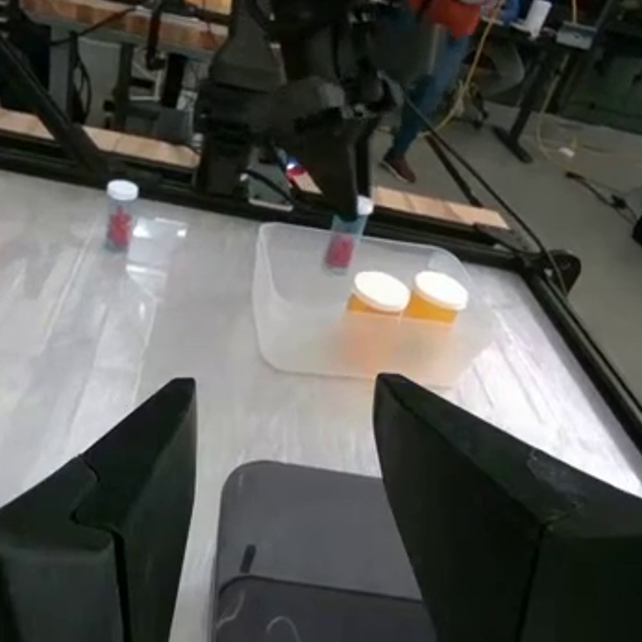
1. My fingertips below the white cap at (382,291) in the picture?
yes
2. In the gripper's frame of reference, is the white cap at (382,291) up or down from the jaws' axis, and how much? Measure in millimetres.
93 mm down
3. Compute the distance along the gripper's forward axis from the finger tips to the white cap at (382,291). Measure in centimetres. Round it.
34 cm
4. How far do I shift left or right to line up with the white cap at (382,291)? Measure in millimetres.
96 mm right
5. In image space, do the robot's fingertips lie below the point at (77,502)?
no
